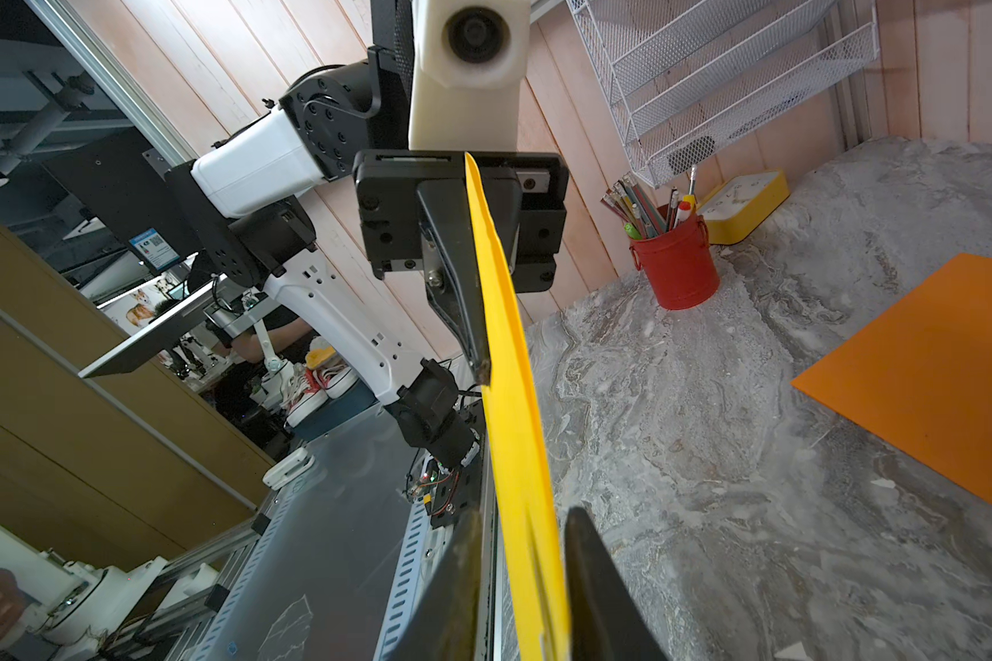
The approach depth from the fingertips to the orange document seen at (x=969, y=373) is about 19 centimetres.
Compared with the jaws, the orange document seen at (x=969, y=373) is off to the right.
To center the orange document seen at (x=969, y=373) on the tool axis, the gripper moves 35 centimetres to the right and 9 centimetres down.
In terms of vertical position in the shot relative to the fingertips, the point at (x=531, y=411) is further up.
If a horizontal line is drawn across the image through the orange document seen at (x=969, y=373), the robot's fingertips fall below it.
